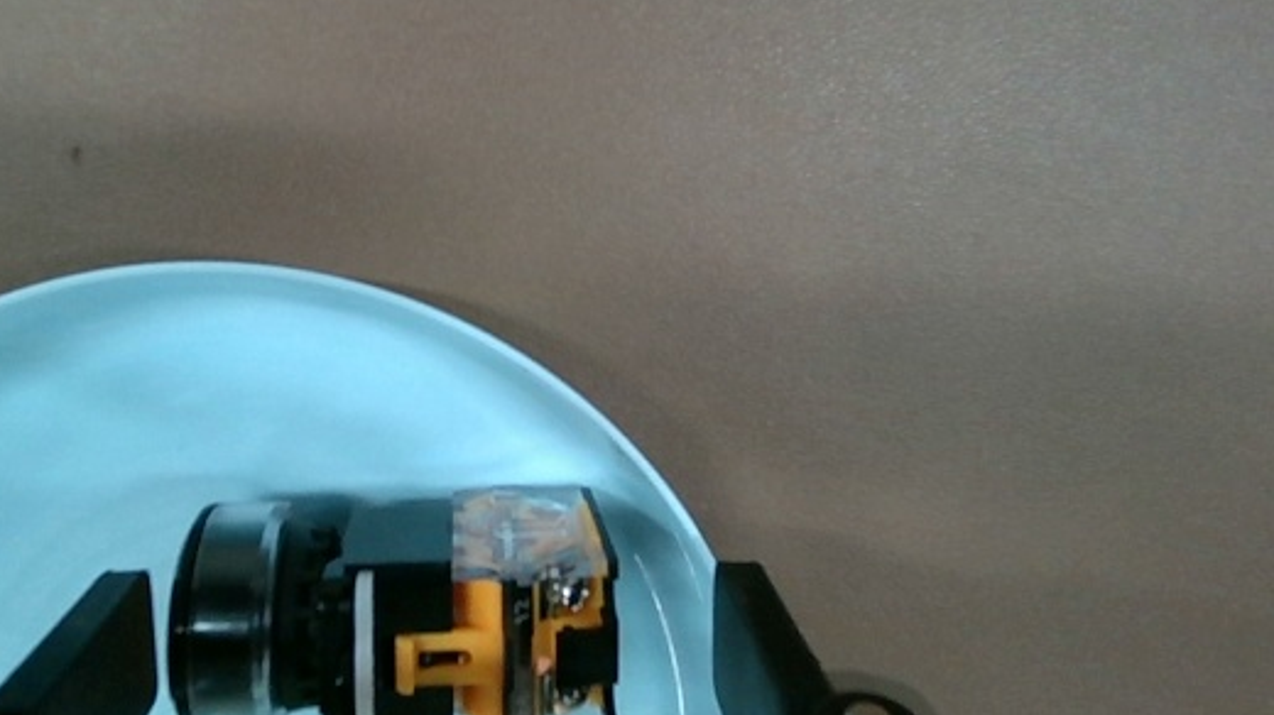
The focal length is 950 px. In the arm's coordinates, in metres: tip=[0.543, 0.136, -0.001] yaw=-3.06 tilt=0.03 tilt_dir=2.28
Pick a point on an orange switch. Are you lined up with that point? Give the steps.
Orange switch: at (407, 620)
Going straight down, the gripper lands at: (440, 584)
Gap right in the image ≈ -0.003 m
Gap up in the image ≈ 0.009 m (measured parallel to the ground, though from here the point appears below the landing spot)
Image right, in the arm's axes = (cos(yaw), sin(yaw)) = (cos(-3.06), sin(-3.06)) = (-0.997, -0.082)
Image up, in the arm's axes = (-sin(yaw), cos(yaw)) = (0.082, -0.997)
Move = gap right * image right + gap up * image up = -0.003 * (-0.997, -0.082) + 0.009 * (0.082, -0.997) = (0.004, -0.009) m
Target = tip + move = (0.543, 0.136) + (0.004, -0.009) = (0.547, 0.127) m
Distance to move = sqrt(0.004^2 + (-0.009)^2) = 0.010 m
Lined up (within 0.02 m)? 0.010 < 0.02, so yes
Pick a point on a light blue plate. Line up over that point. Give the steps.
Light blue plate: at (6, 439)
Going straight down, the gripper lands at: (440, 584)
Gap right in the image ≈ -0.074 m
Gap up in the image ≈ 0.027 m
Image right, in the arm's axes = (cos(yaw), sin(yaw)) = (cos(-3.06), sin(-3.06)) = (-0.997, -0.082)
Image up, in the arm's axes = (-sin(yaw), cos(yaw)) = (0.082, -0.997)
Move = gap right * image right + gap up * image up = -0.074 * (-0.997, -0.082) + 0.027 * (0.082, -0.997) = (0.076, -0.021) m
Target = tip + move = (0.543, 0.136) + (0.076, -0.021) = (0.619, 0.115) m
Distance to move = sqrt(0.076^2 + (-0.021)^2) = 0.079 m
Lined up to begin with (within 0.02 m)? 0.079 >= 0.02, so no
